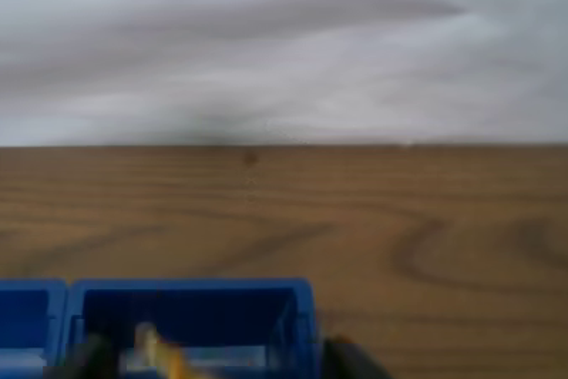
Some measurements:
how far do the fingers have to go forward to get to the white sheet located at (97, 37)
Measure in m. Number only.
=> 0.163
Tell me which way, left or right, the TCP should go for the white sheet located at (97, 37).
=> left
which way in the cam pic up or down so the jaws face the white sheet located at (97, 37)
=> up
